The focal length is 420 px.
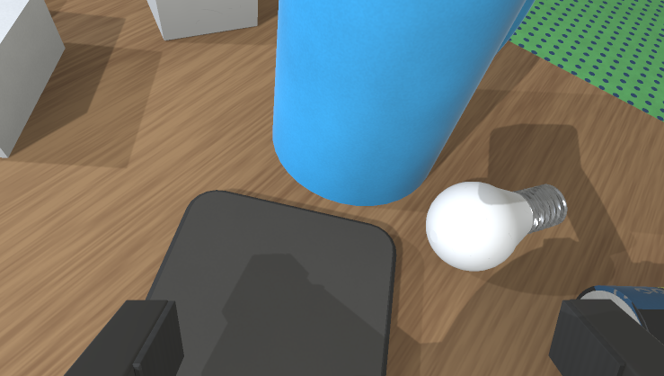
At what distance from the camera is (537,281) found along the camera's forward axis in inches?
6.33

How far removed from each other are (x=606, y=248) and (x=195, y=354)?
16.6 cm

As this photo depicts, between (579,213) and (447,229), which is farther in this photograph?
(579,213)

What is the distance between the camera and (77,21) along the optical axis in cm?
20.8

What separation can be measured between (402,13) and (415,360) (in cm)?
10.5

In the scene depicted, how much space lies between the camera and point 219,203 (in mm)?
150

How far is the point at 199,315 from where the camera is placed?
12.6cm

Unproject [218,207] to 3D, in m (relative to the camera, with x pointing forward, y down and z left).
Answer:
(0.149, 0.007, 0.041)

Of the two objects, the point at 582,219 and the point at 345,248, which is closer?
the point at 345,248

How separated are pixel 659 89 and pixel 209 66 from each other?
196.9 centimetres

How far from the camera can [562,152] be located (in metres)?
0.205

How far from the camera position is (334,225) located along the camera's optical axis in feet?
0.499

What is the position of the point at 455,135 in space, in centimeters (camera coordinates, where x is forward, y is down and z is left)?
(20.1, -2.5, -5.9)

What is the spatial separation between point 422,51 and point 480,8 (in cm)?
1.6

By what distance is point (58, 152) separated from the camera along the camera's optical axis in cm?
16.2

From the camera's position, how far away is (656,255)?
0.580ft

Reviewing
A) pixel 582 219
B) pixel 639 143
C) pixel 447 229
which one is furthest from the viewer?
pixel 639 143
